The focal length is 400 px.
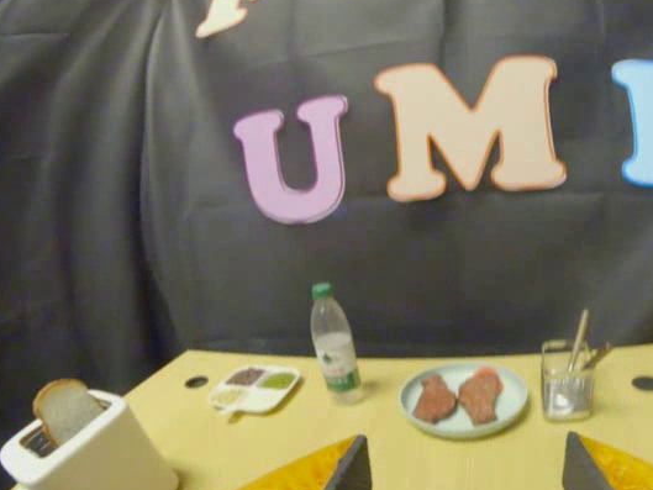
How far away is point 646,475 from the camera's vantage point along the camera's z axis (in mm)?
70

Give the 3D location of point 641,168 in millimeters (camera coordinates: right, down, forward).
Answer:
(600, -200, 614)

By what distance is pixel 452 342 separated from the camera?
84.5 centimetres

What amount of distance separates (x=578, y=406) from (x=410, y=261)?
1.590 feet

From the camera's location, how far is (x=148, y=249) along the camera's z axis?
1.050m

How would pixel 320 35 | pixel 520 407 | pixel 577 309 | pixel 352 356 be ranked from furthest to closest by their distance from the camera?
pixel 320 35, pixel 577 309, pixel 352 356, pixel 520 407

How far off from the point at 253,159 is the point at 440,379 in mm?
687

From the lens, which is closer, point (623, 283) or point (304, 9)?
point (623, 283)

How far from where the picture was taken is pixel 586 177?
26.24 inches

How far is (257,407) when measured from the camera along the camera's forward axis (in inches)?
25.84

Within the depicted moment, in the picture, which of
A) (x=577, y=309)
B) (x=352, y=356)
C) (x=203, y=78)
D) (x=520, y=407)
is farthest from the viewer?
(x=203, y=78)

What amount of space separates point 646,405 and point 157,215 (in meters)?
1.206

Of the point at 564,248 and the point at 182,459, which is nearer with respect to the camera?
the point at 182,459

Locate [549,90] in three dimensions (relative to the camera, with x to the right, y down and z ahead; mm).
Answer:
(406, -369, 663)

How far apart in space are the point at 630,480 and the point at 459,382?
2.036ft

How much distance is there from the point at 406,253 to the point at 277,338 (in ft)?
1.400

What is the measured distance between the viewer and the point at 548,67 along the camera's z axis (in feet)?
2.140

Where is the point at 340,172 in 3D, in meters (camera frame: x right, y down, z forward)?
(0.022, -0.178, 0.866)

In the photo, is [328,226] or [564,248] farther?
[328,226]

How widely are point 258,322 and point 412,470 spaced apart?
25.57 inches

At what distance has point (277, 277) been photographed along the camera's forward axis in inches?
38.61

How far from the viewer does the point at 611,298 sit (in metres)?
0.677

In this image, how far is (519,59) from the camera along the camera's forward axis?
2.209ft
